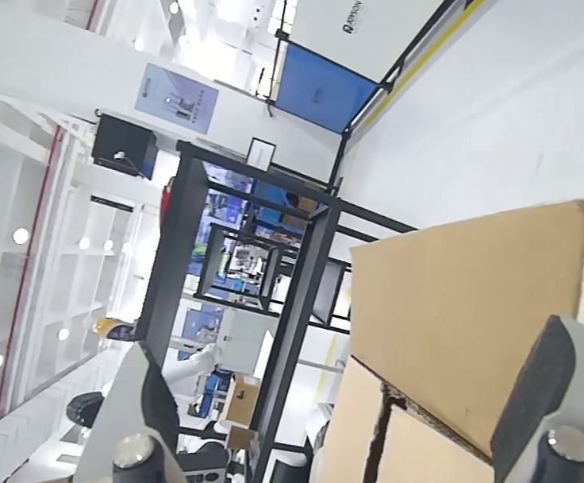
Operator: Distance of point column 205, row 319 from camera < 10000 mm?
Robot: yep
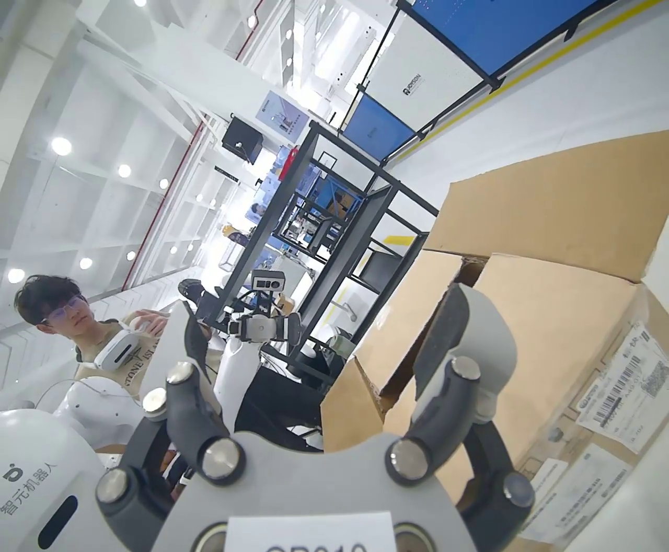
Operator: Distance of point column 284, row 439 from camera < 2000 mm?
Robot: yep
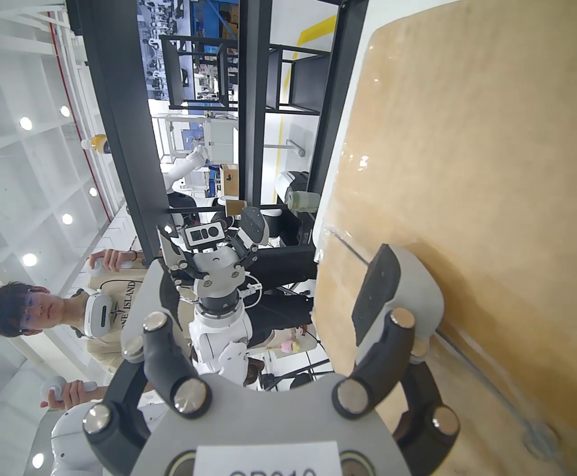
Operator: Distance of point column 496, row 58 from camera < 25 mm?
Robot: nope
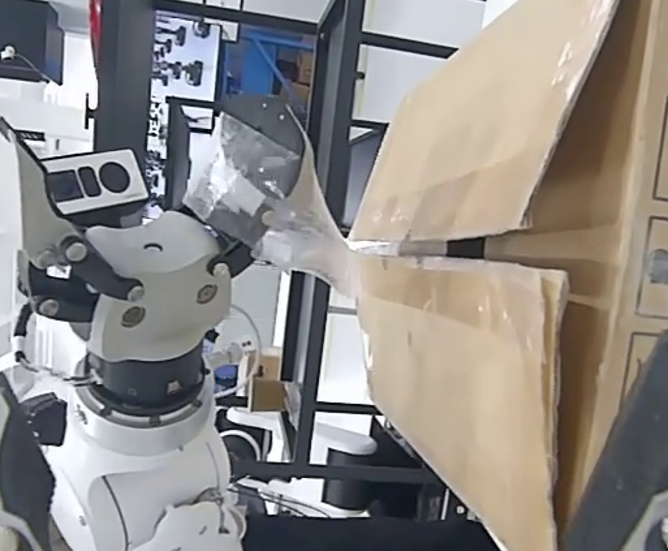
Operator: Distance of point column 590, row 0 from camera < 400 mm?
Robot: yep
